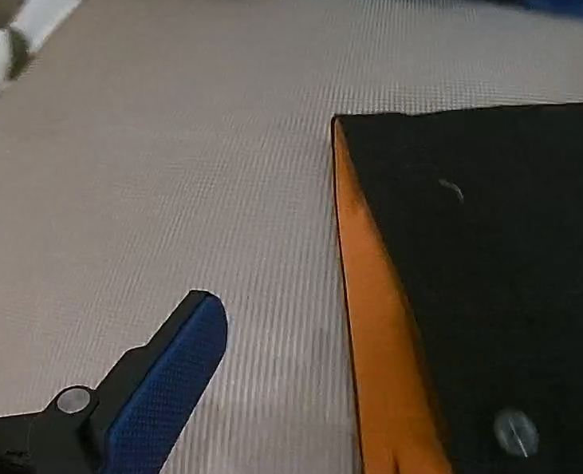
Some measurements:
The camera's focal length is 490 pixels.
The estimated depth of the point at <267, 95> from the camera is 290 mm.
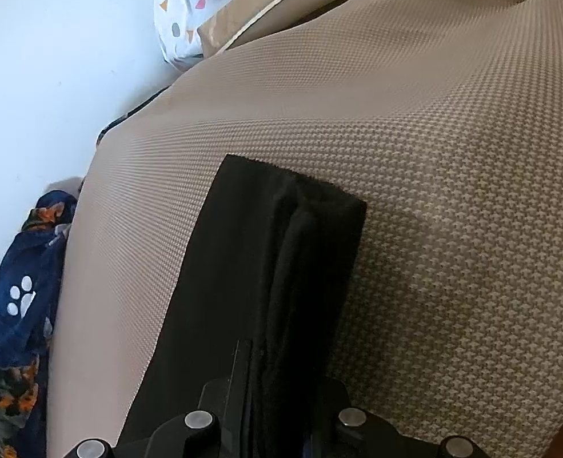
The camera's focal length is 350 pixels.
The estimated depth of the point at <34, 12> from the camera is 456 mm.
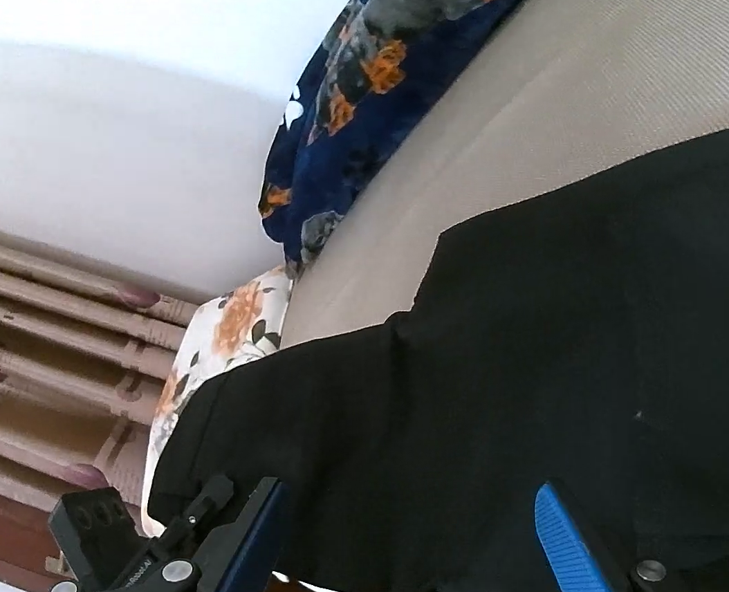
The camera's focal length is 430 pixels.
The estimated depth of the point at <559, 43> from the camera is 288 mm.
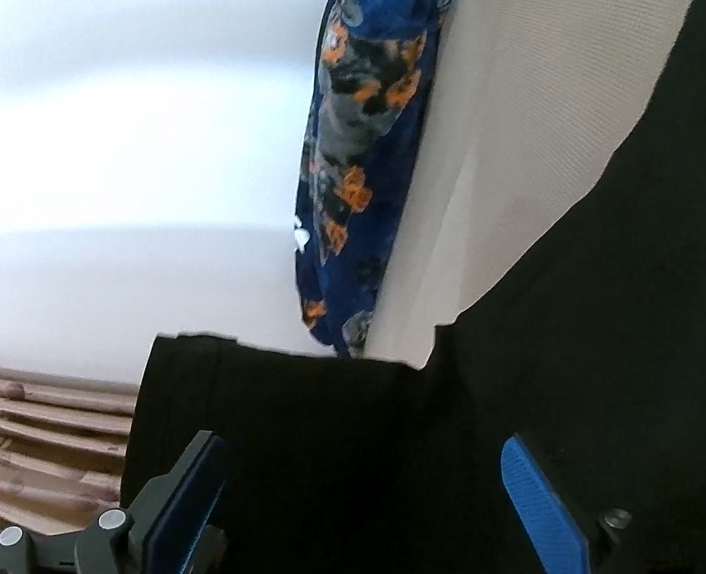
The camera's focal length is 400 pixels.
The estimated depth of the point at <67, 117> from the camera is 588 mm.
